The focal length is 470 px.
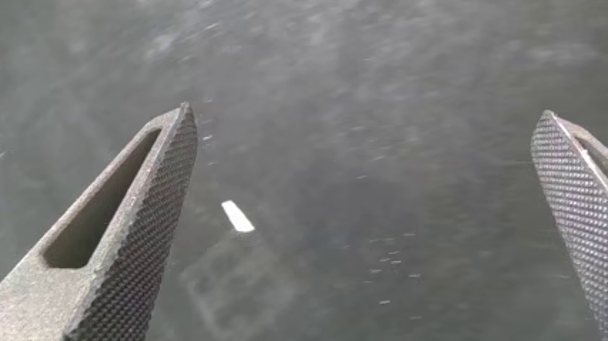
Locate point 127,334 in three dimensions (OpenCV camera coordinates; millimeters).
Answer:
(-34, 32, 93)

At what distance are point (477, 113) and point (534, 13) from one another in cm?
6.0

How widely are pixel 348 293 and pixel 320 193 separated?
51mm

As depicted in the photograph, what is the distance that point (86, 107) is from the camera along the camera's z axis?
309 millimetres

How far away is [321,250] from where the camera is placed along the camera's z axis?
22.8 cm

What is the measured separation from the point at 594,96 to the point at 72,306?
21.8 centimetres

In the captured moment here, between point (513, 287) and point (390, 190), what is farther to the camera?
point (390, 190)

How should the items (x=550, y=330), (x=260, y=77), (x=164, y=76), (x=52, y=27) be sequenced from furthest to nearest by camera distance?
(x=52, y=27)
(x=164, y=76)
(x=260, y=77)
(x=550, y=330)

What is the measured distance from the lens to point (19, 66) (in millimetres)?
344

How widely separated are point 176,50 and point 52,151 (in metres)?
0.106

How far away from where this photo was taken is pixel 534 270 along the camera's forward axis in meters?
0.193

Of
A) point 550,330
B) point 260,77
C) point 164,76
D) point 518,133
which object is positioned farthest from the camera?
point 164,76

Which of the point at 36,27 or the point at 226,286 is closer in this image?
the point at 226,286

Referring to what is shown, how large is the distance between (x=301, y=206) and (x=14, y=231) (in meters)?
0.194

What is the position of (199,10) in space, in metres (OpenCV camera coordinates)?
(-0.067, -0.103, 0.298)

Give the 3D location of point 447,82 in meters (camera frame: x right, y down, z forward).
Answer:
(0.072, -0.045, 0.228)

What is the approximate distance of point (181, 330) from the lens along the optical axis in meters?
0.242

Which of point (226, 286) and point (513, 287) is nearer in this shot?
point (513, 287)

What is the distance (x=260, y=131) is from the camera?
257mm

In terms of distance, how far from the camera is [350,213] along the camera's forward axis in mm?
228

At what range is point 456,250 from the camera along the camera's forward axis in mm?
206

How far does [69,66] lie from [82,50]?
0.014 metres

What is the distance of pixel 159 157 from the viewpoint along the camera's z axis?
112 mm
